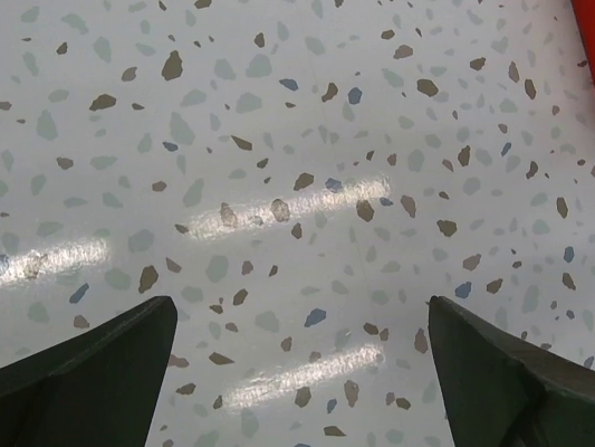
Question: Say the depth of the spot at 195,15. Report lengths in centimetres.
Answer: Approximately 35.2 centimetres.

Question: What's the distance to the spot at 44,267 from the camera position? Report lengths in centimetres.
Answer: 30.8 centimetres, roughly.

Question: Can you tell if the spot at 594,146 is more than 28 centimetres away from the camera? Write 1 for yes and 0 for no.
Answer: 1

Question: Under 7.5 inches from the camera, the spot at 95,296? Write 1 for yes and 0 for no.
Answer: 0

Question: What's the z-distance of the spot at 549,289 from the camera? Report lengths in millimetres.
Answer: I'd estimate 389 millimetres.

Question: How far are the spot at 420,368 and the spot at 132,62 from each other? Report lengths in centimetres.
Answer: The distance is about 33.3 centimetres.

